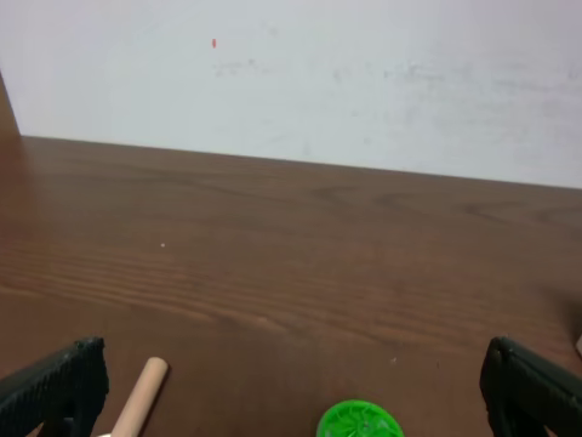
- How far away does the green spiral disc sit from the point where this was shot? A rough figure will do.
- The green spiral disc has a depth from the camera of 234 millimetres.
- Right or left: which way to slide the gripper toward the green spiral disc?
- To center on the green spiral disc, the arm must translate right.
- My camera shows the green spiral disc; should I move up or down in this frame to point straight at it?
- Going by the hand-eye camera, the hand must shift toward the green spiral disc down.
